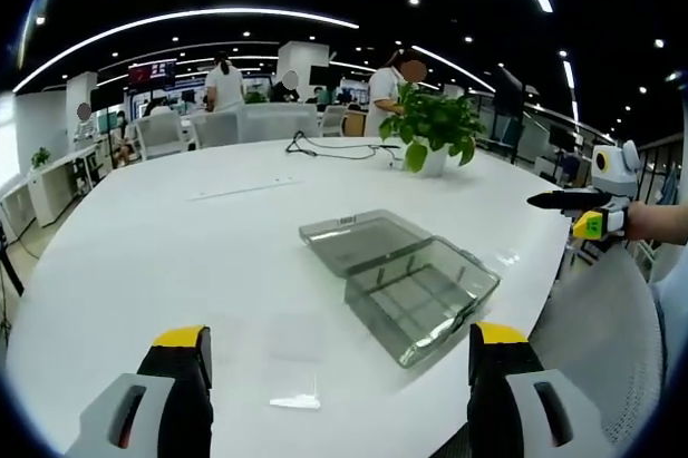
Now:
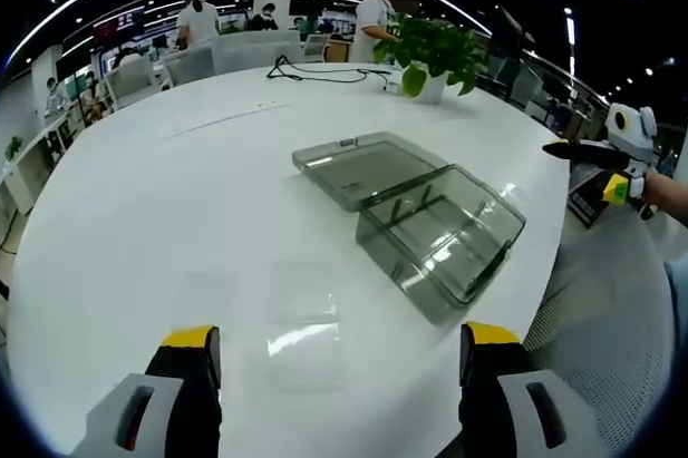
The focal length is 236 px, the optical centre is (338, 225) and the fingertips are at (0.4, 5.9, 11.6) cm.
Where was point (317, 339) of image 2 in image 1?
[303, 376]
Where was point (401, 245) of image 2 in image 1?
[378, 307]
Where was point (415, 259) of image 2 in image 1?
[392, 317]
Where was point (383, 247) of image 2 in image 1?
[365, 308]
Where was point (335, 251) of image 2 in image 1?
[325, 310]
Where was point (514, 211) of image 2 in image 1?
[489, 271]
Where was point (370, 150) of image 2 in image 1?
[367, 226]
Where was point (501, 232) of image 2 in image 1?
[478, 291]
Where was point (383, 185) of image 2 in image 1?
[370, 256]
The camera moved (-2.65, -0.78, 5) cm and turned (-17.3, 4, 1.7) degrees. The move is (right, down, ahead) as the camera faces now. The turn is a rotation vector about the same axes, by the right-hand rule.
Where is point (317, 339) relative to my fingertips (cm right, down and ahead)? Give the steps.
Same point in image 1: (303, 376)
Lens distortion: too large to triangulate
Depth by eye ≈ 15.4 cm
Right of the camera ≈ -1.5 cm
Down from the camera ≈ 8.2 cm
Offset = (right, down, depth) - fingertips = (-1.5, 8.2, 15.4) - (0.4, 5.9, 11.6) = (-1.9, 2.3, 3.8) cm
Is that point where the fingertips would close? no
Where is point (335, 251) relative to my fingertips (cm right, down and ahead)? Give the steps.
Same point in image 1: (325, 310)
Lens distortion: small
Corrected for the turn = (325, 310) rotated by (17.3, -4, -1.7) degrees = (311, 236)
Shift in x = 311 - 335 = -24 px
Pixels from centre = 311 - 338 = -27 px
Depth = (focal length × move right - pixels from centre × move ahead) / shift = (236 × (-2.65) - (-27) × 5) / (-24) = (-625.4 - (-135)) / (-24) = -490.4 / (-24) = 20.4 cm
Right of the camera = (x - centre x) × depth / focal length = (335 - 338) × 20.4 / 236 = -0.3 cm
Down from the camera = (y - centre y) × depth / focal length = (251 - 225) × 20.4 / 236 = 2.2 cm
Offset = (right, down, depth) - fingertips = (-0.3, 2.2, 20.4) - (0.4, 5.9, 11.6) = (-0.7, -3.7, 8.8) cm
Is that point where the fingertips would close? no
